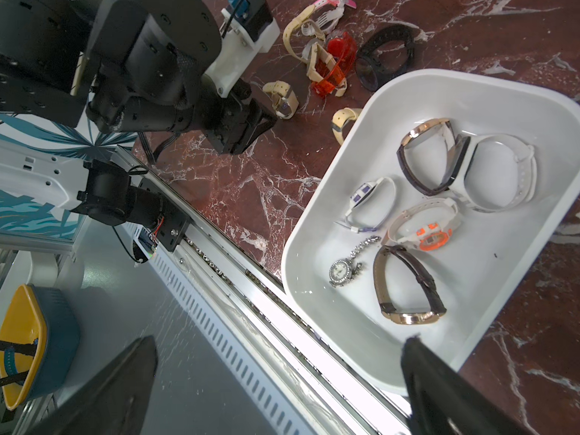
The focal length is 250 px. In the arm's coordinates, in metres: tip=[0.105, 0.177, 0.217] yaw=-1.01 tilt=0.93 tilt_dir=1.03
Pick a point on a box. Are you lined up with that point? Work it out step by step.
Box: at (551, 159)
Going straight down, the gripper lands at: (379, 317)
Offset right in the image ~ 0.150 m
Offset up in the image ~ 0.117 m
Image right, in the arm's axes = (cos(yaw), sin(yaw)) = (cos(-1.01), sin(-1.01)) = (0.532, -0.847)
Image up, in the arm's axes = (-sin(yaw), cos(yaw)) = (0.847, 0.532)
Move = offset right * image right + offset up * image up = 0.150 * (0.532, -0.847) + 0.117 * (0.847, 0.532) = (0.179, -0.065) m
Goal = tip + move = (0.105, 0.177) + (0.179, -0.065) = (0.284, 0.112) m
Distance to move = sqrt(0.179**2 + (-0.065)**2) = 0.190 m
Lined up (within 0.02 m)? 0.190 >= 0.02, so no
